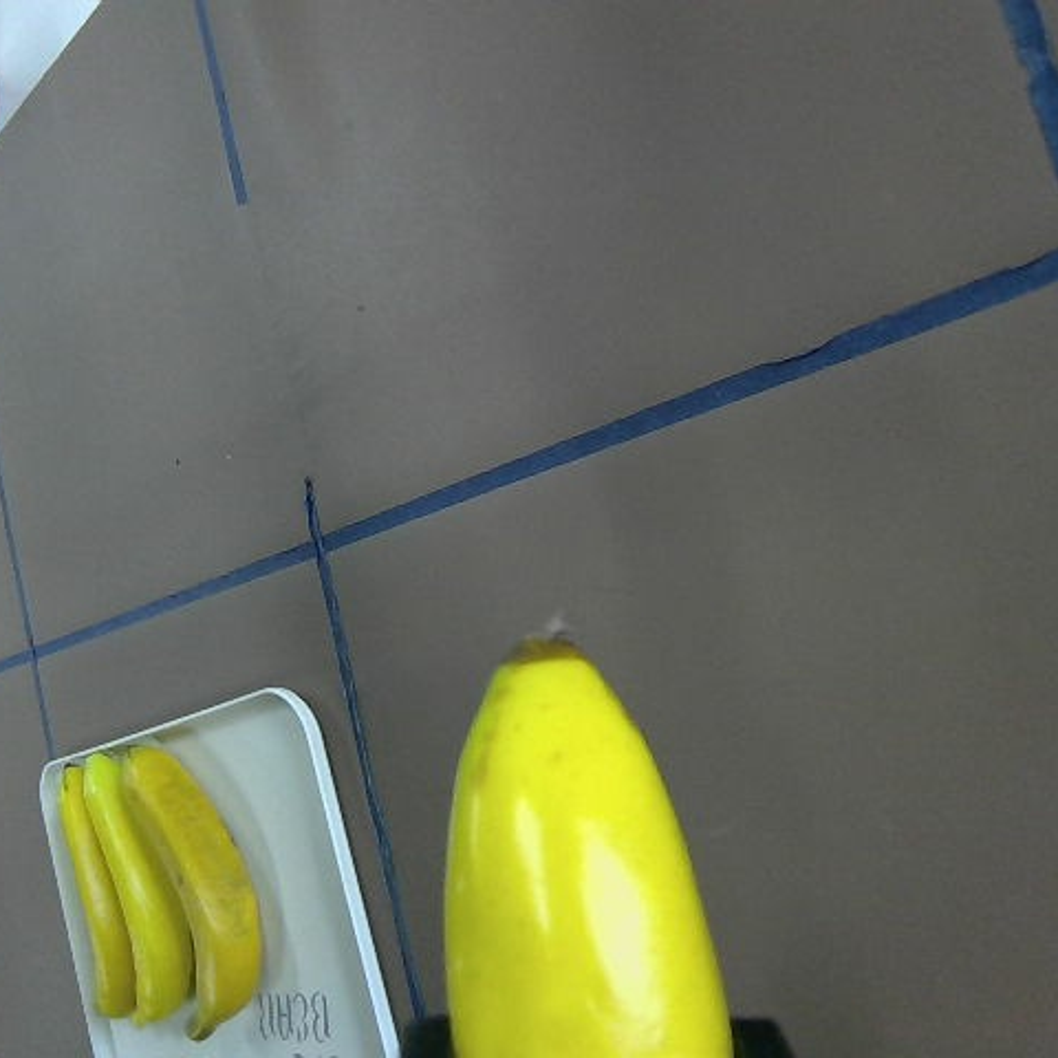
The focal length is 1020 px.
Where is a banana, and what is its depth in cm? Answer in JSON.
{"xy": [578, 946], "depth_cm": 13.2}
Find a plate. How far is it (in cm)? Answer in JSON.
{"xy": [256, 754], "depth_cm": 63.1}
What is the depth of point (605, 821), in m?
0.140
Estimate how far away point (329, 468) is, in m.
0.562
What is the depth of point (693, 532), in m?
0.410
